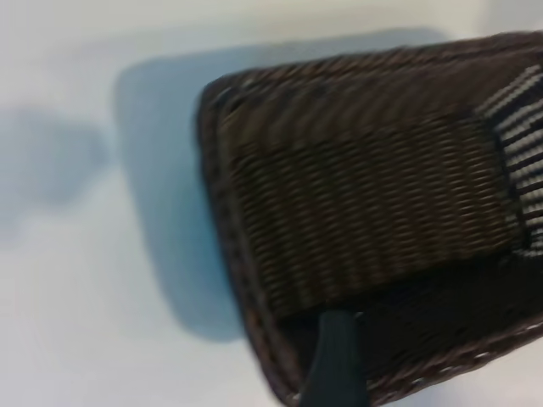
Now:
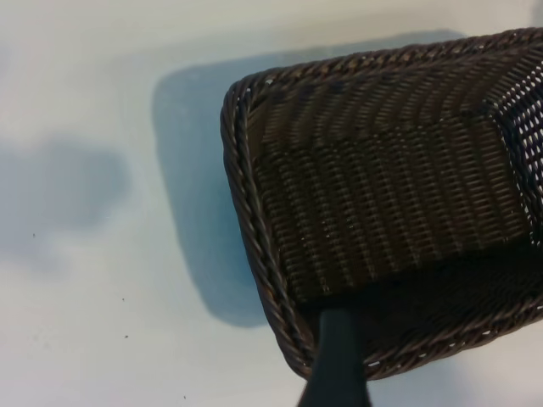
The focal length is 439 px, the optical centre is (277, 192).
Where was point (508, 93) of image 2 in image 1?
[492, 98]
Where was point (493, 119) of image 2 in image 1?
[476, 123]
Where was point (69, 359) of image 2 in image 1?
out of view
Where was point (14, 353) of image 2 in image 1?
out of view
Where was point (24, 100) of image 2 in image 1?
out of view
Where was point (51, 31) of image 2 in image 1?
out of view
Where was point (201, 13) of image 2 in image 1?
out of view
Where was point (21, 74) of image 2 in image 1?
out of view
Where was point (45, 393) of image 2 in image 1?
out of view
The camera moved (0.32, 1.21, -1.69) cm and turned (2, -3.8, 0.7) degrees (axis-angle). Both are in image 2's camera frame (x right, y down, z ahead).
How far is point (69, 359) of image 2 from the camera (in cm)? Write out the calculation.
Match in image 1: out of view, so can't triangulate
Depth by eye ≈ 21.7 cm
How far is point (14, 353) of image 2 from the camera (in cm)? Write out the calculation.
Match in image 1: out of view, so can't triangulate
Depth by eye ≈ 21.1 cm
